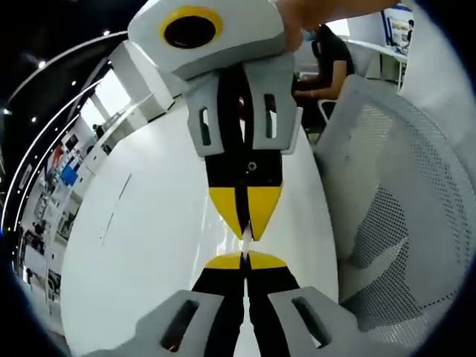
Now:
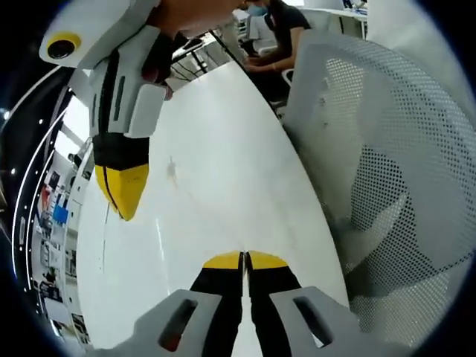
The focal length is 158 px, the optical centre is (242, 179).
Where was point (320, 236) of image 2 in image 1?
[326, 256]
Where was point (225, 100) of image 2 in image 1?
hidden
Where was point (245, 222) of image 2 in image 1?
hidden
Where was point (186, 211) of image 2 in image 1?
[209, 209]
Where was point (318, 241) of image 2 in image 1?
[324, 260]
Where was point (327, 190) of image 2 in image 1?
[340, 218]
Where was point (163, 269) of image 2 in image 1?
[171, 257]
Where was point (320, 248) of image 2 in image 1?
[324, 266]
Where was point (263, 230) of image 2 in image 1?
[278, 241]
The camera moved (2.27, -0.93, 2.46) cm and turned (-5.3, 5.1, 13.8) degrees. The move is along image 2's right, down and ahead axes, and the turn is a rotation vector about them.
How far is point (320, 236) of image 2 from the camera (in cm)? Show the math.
In image 1: (326, 256)
Lens distortion: too large to triangulate
Estimated depth ≈ 16.0 cm
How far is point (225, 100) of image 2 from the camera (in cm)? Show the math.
In image 1: hidden, so can't triangulate
Estimated depth ≈ 37.2 cm
